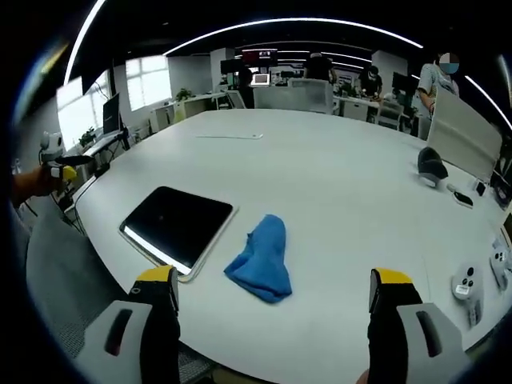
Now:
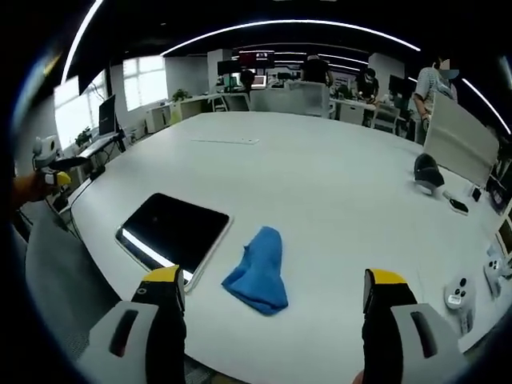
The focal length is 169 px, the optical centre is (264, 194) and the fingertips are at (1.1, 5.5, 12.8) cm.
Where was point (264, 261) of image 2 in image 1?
[268, 247]
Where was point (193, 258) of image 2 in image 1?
[195, 248]
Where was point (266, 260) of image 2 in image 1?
[270, 247]
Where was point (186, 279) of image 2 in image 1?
[184, 273]
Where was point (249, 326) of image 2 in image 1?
[251, 316]
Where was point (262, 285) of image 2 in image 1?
[265, 272]
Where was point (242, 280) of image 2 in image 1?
[244, 267]
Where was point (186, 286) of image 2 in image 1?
[187, 275]
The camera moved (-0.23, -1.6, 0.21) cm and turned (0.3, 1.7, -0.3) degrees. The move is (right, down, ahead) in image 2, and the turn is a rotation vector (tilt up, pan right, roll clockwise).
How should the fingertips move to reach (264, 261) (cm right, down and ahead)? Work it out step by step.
Same point in image 1: (268, 247)
Lens distortion: too large to triangulate
Estimated depth ≈ 20.7 cm
Right of the camera ≈ 0.1 cm
Down from the camera ≈ 8.6 cm
Offset = (right, down, depth) - fingertips = (0.1, 8.6, 20.7) - (1.1, 5.5, 12.8) = (-1.0, 3.1, 7.9) cm
Between the fingers? no
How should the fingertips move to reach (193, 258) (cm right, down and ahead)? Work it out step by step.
Same point in image 1: (195, 248)
Lens distortion: too large to triangulate
Estimated depth ≈ 22.0 cm
Right of the camera ≈ -10.5 cm
Down from the camera ≈ 9.4 cm
Offset = (right, down, depth) - fingertips = (-10.5, 9.4, 22.0) - (1.1, 5.5, 12.8) = (-11.6, 3.9, 9.2) cm
Between the fingers? no
